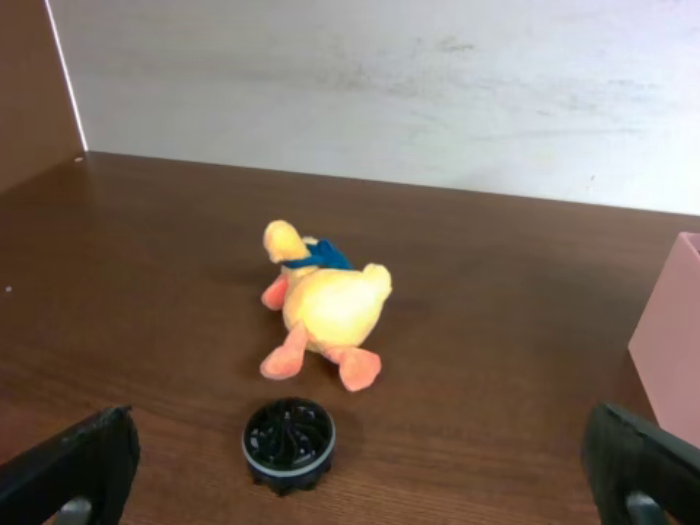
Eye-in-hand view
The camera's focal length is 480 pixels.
| TCP lateral offset to the yellow plush duck | Left by 1.0 inches. |
| the yellow plush duck z distance from camera | 12.7 inches. |
